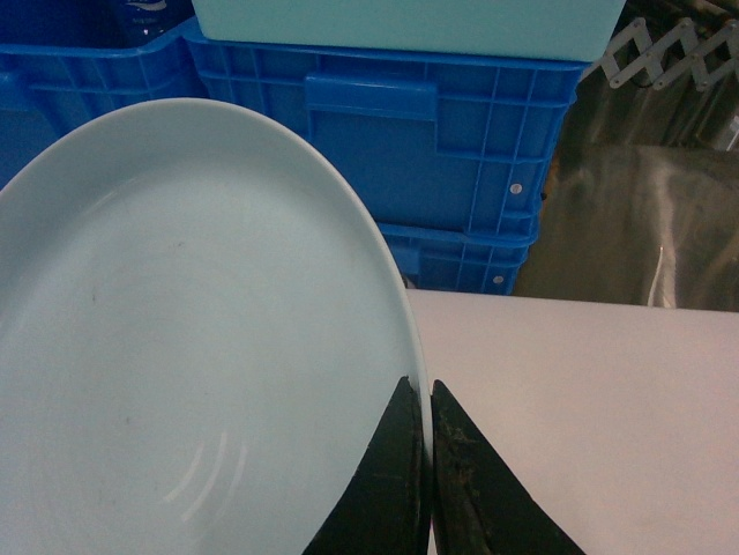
Question: What's the length of the vector from pixel column 181, row 333 to the blue tray at column 381, row 162 (inches)? Roughly is fine.
Answer: 12 inches

Question: Is the blue tray at column 381, row 162 nearer to the camera than pixel column 181, row 333, or the other way round?
Answer: Pixel column 181, row 333

Question: Say which is nearer to the lens: pixel column 373, row 239 or pixel column 632, row 416.
Answer: Pixel column 373, row 239

